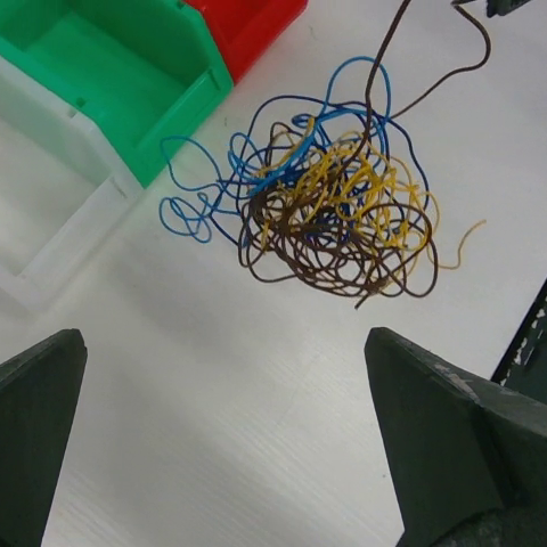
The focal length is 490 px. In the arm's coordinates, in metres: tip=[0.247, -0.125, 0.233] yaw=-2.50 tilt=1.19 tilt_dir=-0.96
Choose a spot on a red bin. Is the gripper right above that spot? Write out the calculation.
Red bin: at (247, 23)
Going straight down, the gripper lands at: (199, 393)
Gap right in the picture ≈ 0.034 m
Gap up in the picture ≈ 0.296 m
Picture right, in the arm's axes = (cos(yaw), sin(yaw)) = (cos(-2.50), sin(-2.50)) = (-0.801, -0.598)
Picture up, in the arm's axes = (-sin(yaw), cos(yaw)) = (0.598, -0.801)
Move = gap right × picture right + gap up × picture up = 0.034 × (-0.801, -0.598) + 0.296 × (0.598, -0.801) = (0.150, -0.257) m
Target = tip + move = (0.247, -0.125) + (0.150, -0.257) = (0.397, -0.382) m
Distance to move = √(0.150² + (-0.257)²) = 0.298 m
Lined up (within 0.02 m)? 0.298 ≥ 0.02, so no
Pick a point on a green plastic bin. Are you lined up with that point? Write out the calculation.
Green plastic bin: at (123, 56)
Going straight down, the gripper lands at: (199, 393)
Gap right in the picture ≈ -0.072 m
Gap up in the picture ≈ 0.290 m
Picture right, in the arm's axes = (cos(yaw), sin(yaw)) = (cos(-2.50), sin(-2.50)) = (-0.801, -0.598)
Picture up, in the arm's axes = (-sin(yaw), cos(yaw)) = (0.598, -0.801)
Move = gap right × picture right + gap up × picture up = -0.072 × (-0.801, -0.598) + 0.290 × (0.598, -0.801) = (0.231, -0.189) m
Target = tip + move = (0.247, -0.125) + (0.231, -0.189) = (0.478, -0.314) m
Distance to move = √(0.231² + (-0.189)²) = 0.298 m
Lined up (within 0.02 m)? 0.298 ≥ 0.02, so no
